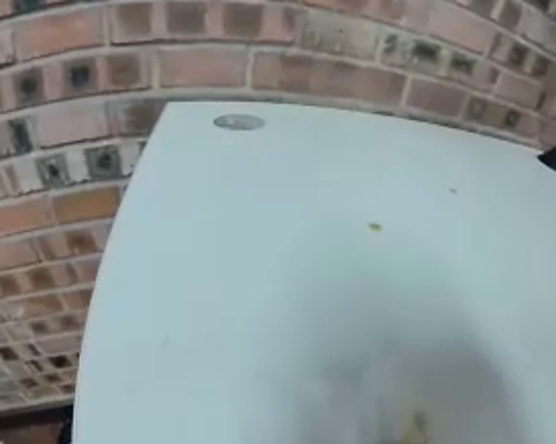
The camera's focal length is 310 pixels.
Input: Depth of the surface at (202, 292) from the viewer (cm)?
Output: 16.5
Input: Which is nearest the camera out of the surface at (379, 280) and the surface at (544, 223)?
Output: surface at (379, 280)
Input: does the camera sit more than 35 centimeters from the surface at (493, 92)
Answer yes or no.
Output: yes
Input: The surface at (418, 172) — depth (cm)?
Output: 31.2
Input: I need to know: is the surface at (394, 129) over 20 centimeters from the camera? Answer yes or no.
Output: yes
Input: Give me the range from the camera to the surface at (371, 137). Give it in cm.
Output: 38.4
